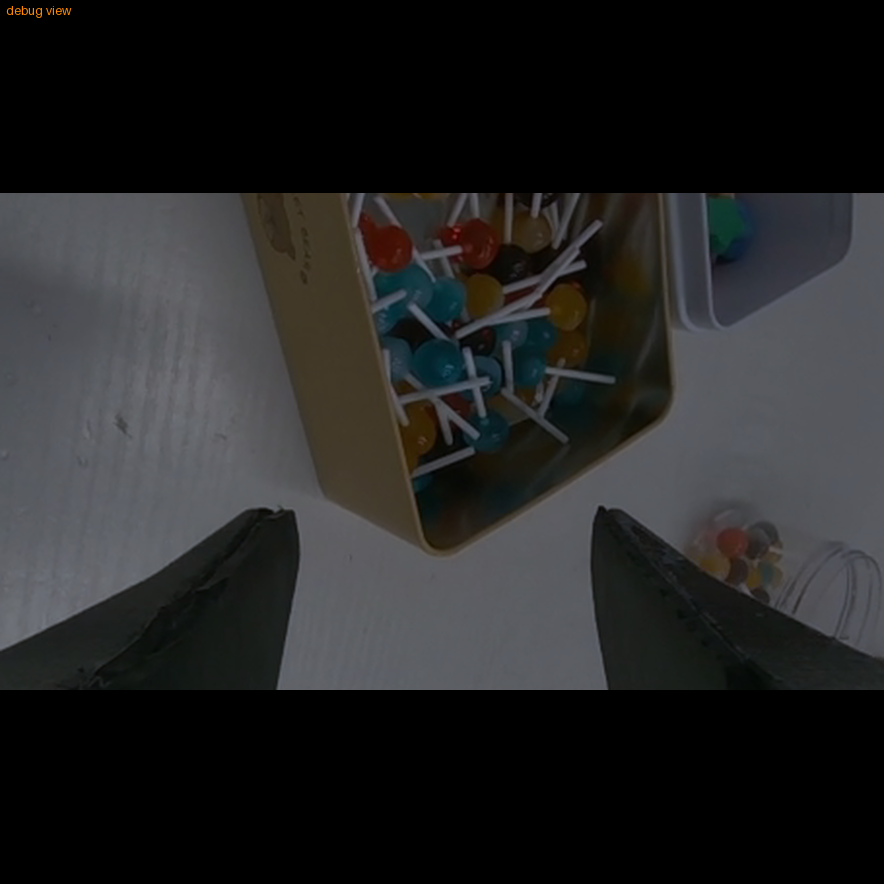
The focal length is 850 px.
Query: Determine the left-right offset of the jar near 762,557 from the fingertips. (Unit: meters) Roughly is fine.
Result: Just about 0.16 m right.
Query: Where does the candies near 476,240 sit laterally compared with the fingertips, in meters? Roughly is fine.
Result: From here, 0.01 m right.
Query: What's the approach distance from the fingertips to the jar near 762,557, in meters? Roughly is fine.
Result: 0.14 m ahead.
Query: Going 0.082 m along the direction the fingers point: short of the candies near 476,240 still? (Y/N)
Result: Y.
